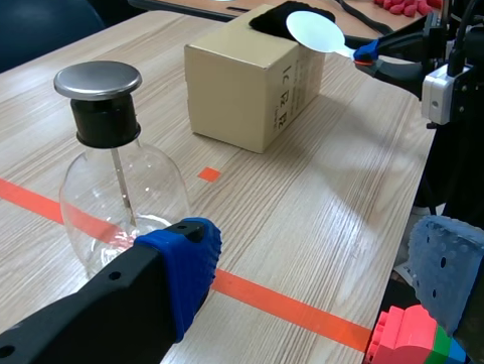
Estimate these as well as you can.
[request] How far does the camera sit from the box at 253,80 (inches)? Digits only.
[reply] 15.6
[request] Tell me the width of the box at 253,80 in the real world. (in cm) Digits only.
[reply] 13.7
